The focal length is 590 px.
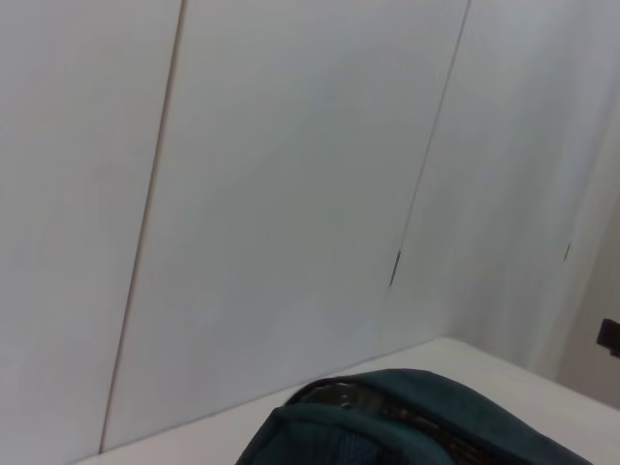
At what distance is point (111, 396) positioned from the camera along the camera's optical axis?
0.432m

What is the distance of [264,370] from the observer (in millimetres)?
572

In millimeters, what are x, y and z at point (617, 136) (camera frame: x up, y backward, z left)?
(211, -1266, -667)

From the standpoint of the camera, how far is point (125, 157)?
0.375m

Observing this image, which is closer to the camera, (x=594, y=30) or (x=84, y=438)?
(x=84, y=438)

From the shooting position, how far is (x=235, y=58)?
41.8 cm

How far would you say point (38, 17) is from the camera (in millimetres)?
311

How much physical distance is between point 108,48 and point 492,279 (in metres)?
0.774

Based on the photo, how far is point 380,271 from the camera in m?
0.677

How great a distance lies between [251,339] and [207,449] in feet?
0.330

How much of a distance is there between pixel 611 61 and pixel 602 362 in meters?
0.784

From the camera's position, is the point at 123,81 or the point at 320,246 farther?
the point at 320,246

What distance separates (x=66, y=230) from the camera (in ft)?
1.179

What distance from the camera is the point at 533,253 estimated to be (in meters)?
1.083

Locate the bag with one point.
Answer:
(407, 426)

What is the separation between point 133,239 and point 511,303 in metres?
0.861

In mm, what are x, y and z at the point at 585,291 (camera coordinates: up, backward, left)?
(-141, -1503, -712)

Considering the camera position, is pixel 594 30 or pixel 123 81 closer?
pixel 123 81
